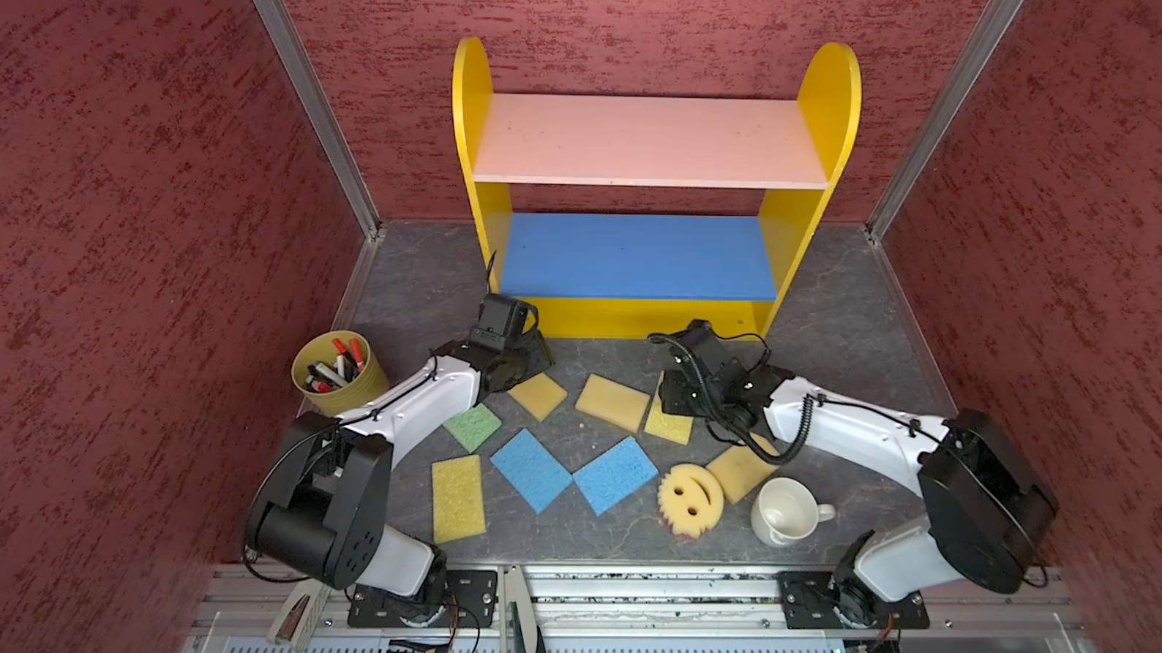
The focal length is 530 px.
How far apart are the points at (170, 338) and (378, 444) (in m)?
0.440
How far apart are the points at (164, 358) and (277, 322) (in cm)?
25.1
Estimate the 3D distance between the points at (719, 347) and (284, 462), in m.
0.490
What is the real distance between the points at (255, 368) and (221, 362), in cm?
8.2
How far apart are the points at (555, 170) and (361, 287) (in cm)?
64.4
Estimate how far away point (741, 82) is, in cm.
99.0
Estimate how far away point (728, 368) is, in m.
0.688
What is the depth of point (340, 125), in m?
1.075
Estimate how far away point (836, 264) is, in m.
1.170
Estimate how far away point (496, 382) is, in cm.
67.4
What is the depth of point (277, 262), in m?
0.919
